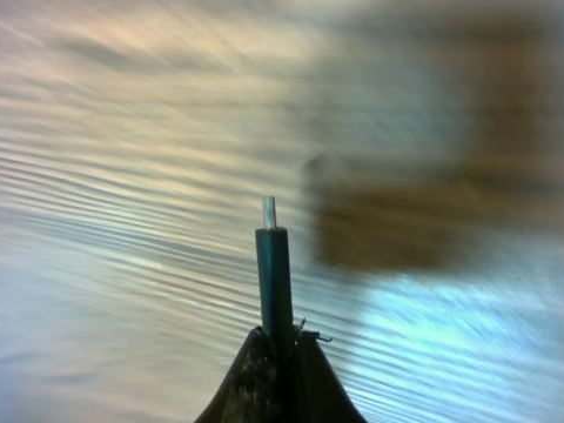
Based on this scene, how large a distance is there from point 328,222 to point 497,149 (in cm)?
4.3

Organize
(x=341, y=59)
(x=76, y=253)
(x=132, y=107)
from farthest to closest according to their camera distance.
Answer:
(x=76, y=253), (x=132, y=107), (x=341, y=59)

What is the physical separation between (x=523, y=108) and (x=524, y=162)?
11 millimetres

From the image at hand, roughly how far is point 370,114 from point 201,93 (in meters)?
0.045

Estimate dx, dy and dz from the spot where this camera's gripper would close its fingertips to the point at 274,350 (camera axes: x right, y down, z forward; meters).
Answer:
(-0.004, -0.006, -0.016)

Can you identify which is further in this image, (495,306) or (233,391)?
(495,306)

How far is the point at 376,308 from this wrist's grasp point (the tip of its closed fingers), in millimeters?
28

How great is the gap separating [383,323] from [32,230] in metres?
0.140

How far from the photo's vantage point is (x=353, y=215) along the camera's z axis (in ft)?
0.323

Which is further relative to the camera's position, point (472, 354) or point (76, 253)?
point (76, 253)

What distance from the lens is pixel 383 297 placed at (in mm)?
104

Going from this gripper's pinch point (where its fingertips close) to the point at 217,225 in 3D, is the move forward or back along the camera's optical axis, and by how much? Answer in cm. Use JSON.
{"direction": "forward", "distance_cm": 2.2}

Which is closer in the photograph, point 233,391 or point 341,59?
point 233,391

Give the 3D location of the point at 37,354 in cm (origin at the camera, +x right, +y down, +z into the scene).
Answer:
(-12.4, 7.2, 19.5)

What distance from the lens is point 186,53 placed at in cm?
9.9

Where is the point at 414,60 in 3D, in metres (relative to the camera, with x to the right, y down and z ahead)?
(0.028, -0.032, 0.080)

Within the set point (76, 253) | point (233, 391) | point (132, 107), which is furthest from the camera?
point (76, 253)

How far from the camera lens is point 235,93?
98 mm

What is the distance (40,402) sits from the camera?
21.5 centimetres

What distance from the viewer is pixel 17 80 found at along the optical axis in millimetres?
127

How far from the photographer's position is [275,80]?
93 millimetres

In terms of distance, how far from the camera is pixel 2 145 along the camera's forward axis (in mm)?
142

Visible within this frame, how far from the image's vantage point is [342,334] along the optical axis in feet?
0.374

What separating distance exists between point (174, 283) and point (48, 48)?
0.084m

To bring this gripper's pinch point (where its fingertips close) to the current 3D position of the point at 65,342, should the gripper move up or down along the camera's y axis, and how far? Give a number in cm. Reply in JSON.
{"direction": "down", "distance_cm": 2.7}

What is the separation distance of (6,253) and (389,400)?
6.63 inches

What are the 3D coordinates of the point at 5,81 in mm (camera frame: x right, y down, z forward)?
(-93, -44, 129)
